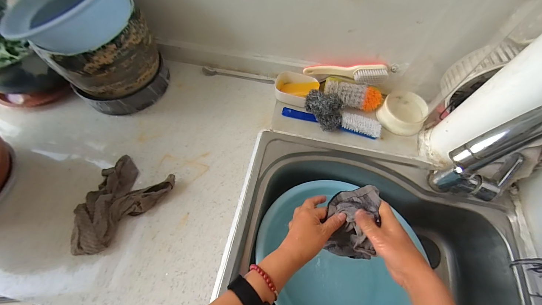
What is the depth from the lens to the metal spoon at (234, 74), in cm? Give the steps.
Edge pixels: (201, 70), (274, 80)
Physical size across the view ≈ 19.9 cm
Size in pixels = √((274 − 201)² + (80 − 70)²) = 74 px
Focal length ≈ 240 px
Distance = focal length × physical size / size in pixels = 240 × 19.9 / 74 = 64.5 cm
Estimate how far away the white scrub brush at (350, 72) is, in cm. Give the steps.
Edge pixels: (303, 73), (388, 73)
Physical size across the view ≈ 20.4 cm
Size in pixels = 388 − 303 = 85 px
Distance = focal length × physical size / size in pixels = 240 × 20.4 / 85 = 57.6 cm
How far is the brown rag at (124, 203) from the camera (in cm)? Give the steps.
Edge pixels: (77, 255), (170, 174)
Physical size across the view ≈ 24.3 cm
Size in pixels = √((170 − 77)² + (255 − 174)²) = 123 px
Distance = focal length × physical size / size in pixels = 240 × 24.3 / 123 = 47.4 cm
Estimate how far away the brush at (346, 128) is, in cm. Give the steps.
Edge pixels: (281, 111), (378, 137)
Physical size across the view ≈ 23.9 cm
Size in pixels = √((378 − 281)² + (137 − 111)²) = 100 px
Distance = focal length × physical size / size in pixels = 240 × 23.9 / 100 = 57.4 cm
